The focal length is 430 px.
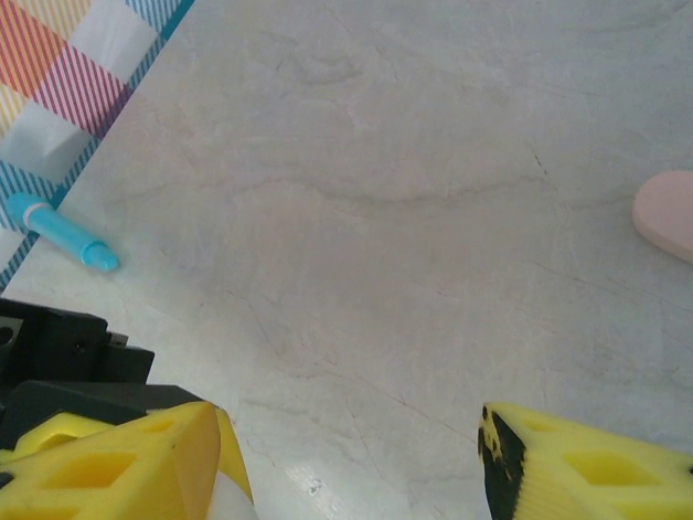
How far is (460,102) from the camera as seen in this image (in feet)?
1.145

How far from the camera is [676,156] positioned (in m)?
0.269

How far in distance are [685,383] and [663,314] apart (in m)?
0.038

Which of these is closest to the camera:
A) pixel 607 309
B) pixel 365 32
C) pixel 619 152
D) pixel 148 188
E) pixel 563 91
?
pixel 607 309

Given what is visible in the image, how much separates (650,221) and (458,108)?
0.541 feet

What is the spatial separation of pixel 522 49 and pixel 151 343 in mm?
420

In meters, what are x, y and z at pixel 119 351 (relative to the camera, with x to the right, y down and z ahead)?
(-0.087, 0.035, 0.163)

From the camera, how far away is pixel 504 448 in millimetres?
79

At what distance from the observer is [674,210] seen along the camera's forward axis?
9.45 inches

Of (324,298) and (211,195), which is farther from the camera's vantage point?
(211,195)

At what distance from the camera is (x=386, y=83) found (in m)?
0.388

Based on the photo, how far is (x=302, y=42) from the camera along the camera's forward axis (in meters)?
0.455

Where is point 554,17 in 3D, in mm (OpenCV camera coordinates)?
(160, -187, 335)

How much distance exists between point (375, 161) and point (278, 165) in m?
0.103

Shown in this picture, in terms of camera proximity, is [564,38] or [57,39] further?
[57,39]

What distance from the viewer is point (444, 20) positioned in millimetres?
381

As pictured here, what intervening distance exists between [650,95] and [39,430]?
366 mm

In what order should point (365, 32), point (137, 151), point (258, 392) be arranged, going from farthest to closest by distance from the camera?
point (137, 151) → point (365, 32) → point (258, 392)

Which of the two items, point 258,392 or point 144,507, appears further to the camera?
point 258,392

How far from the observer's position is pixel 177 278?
433 millimetres

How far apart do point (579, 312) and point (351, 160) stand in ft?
0.707

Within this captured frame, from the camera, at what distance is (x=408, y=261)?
1.074 feet

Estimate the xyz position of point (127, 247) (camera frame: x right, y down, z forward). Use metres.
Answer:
(-0.247, -0.014, 0.484)
